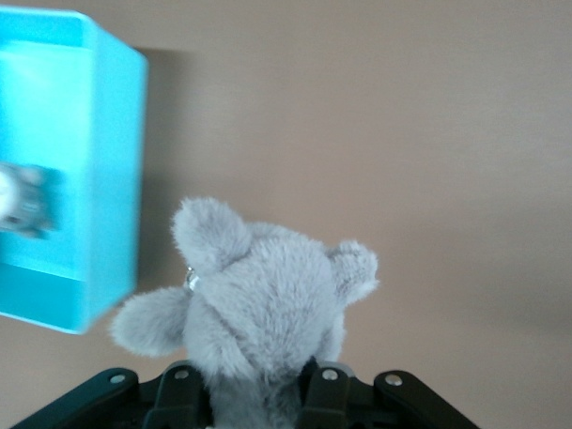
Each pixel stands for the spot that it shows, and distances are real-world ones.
1. Work out how far the point at column 286, row 310 is from the point at column 421, row 423. Tell me briefly.
Looks like 5.4 cm.
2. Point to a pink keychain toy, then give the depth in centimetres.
I don't see the pink keychain toy anywhere in the frame.
3. Is there a grey plush toy in this image? (Y/N)
Y
